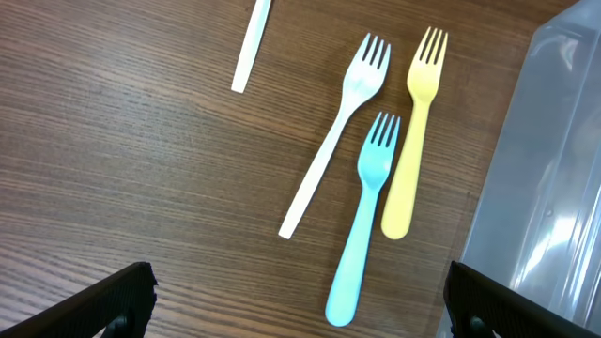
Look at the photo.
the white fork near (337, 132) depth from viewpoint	228mm
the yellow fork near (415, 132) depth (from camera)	230mm
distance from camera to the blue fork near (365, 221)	226mm
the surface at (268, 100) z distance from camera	224mm
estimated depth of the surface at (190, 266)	215mm
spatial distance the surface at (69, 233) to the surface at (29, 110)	88mm
